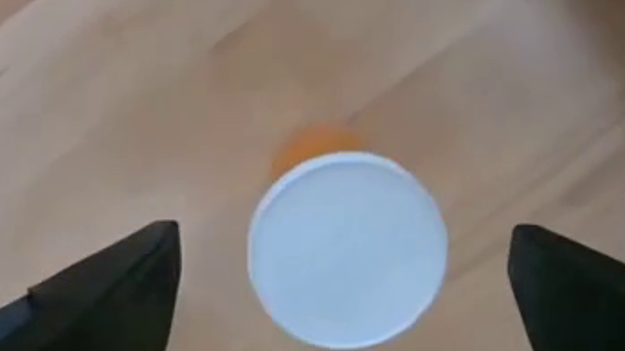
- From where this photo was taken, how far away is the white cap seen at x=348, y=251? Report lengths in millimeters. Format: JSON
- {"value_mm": 129}
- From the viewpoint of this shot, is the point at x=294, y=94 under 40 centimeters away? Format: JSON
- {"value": true}
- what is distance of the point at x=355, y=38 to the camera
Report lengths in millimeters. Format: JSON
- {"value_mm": 185}
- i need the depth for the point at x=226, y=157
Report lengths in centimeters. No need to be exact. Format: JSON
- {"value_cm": 19}
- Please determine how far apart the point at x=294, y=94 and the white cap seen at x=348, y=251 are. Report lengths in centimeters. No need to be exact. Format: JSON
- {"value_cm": 7}
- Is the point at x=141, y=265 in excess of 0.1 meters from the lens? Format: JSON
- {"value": false}
